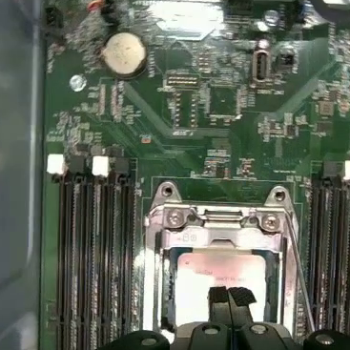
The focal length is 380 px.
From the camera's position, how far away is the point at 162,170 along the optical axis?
7.47 inches

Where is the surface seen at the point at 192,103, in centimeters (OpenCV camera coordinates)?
(0.9, -3.5, 18.6)

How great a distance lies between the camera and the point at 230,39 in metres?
0.18

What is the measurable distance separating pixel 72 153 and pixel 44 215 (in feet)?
0.11

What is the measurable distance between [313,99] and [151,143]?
0.08 metres

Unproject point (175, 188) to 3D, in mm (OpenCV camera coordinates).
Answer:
(0, 6, 189)

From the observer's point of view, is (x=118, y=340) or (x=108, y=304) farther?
(x=108, y=304)

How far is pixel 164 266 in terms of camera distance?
189 mm

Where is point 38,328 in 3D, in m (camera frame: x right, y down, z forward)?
(-0.069, 0.078, 0.201)

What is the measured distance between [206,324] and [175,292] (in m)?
0.07

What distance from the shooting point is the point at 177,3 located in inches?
7.23

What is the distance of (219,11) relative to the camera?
0.598 feet

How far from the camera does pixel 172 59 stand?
7.32 inches

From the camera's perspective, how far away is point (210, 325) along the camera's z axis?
0.386ft

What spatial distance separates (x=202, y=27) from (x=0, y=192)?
4.69 inches

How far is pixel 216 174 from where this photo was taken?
188 millimetres

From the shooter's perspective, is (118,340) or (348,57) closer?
(118,340)

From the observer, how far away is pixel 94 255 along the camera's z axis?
0.636 feet

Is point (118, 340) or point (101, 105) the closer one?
point (118, 340)

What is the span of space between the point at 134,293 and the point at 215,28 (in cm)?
13.8

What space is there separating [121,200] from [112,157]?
0.081 ft
